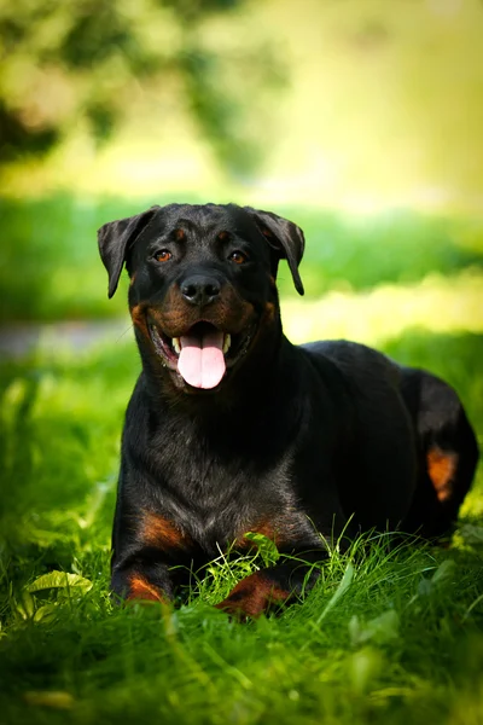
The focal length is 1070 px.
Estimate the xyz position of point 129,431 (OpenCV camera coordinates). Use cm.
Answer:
(-46, 29, 446)

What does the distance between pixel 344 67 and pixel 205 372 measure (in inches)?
546

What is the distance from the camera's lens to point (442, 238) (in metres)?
14.5

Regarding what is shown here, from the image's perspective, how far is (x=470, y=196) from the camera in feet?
53.0

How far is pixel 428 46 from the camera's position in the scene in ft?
54.7

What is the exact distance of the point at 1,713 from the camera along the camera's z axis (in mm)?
2713

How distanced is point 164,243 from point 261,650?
1752mm

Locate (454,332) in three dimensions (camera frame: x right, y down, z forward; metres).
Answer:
(1.85, -0.26, 9.30)

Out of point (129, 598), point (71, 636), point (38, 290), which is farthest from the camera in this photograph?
point (38, 290)

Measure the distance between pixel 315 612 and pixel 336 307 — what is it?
713 centimetres

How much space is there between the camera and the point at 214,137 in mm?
16844

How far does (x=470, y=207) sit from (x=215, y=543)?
41.7ft

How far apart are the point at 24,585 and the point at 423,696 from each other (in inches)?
75.6

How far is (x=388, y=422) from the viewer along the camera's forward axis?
5090 millimetres

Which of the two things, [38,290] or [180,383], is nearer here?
[180,383]

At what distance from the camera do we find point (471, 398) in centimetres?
742

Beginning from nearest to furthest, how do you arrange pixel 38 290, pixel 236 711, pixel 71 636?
pixel 236 711 → pixel 71 636 → pixel 38 290

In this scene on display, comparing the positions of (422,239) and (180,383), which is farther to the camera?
(422,239)

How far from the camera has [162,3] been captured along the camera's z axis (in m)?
16.1

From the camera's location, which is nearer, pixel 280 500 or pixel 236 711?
pixel 236 711

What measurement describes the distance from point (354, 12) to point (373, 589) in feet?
49.2

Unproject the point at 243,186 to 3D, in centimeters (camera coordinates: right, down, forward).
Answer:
(3, -272, 1664)

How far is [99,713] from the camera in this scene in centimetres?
265
